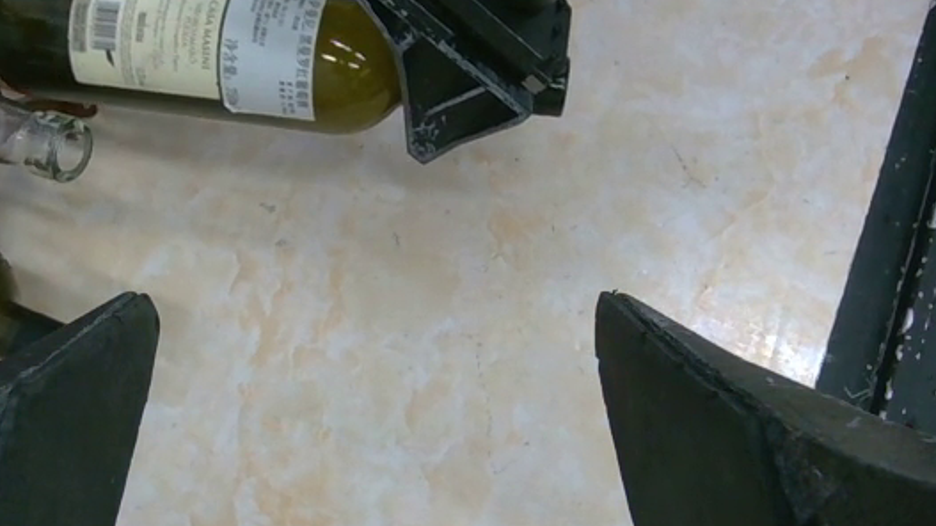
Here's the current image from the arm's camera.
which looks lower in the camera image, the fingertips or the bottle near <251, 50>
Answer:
the fingertips
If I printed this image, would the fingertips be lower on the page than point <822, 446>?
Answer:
no
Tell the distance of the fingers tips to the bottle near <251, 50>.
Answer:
about 23.4 centimetres
